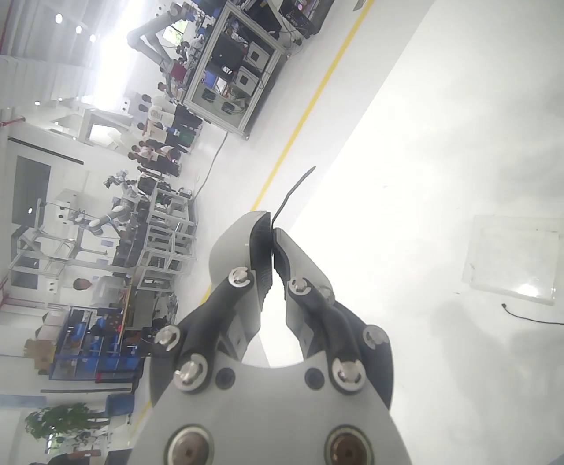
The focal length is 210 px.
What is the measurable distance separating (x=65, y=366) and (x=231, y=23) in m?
6.276

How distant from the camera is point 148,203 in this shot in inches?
148.73

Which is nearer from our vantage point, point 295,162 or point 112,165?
point 295,162

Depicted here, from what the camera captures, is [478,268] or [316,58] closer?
[478,268]

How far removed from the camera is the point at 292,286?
0.302 ft

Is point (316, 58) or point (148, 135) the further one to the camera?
point (148, 135)

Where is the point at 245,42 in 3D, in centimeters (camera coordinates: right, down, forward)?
(-35.9, -236.7, 251.6)

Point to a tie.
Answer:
(301, 180)

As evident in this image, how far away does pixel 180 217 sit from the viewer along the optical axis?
4.138 meters

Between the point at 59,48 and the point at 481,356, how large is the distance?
7.458 m

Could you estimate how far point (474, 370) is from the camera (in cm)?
25.3

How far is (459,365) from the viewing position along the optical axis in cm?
26.8

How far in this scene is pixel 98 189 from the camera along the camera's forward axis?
5.301 metres

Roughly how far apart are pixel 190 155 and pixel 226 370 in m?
6.879

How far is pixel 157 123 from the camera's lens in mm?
5202

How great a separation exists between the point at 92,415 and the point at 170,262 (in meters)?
3.737

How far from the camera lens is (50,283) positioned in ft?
14.431

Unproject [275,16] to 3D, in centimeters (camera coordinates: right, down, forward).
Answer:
(1.9, -259.8, 237.6)
